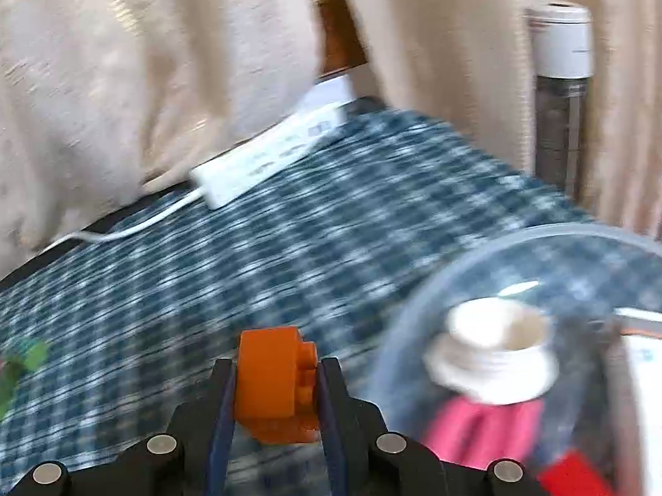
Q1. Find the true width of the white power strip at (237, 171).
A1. Measured across, the white power strip at (237, 171) comes to 46 mm.

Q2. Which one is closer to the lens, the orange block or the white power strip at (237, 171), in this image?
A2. Between the orange block and the white power strip at (237, 171), the one more in the foreground is the orange block.

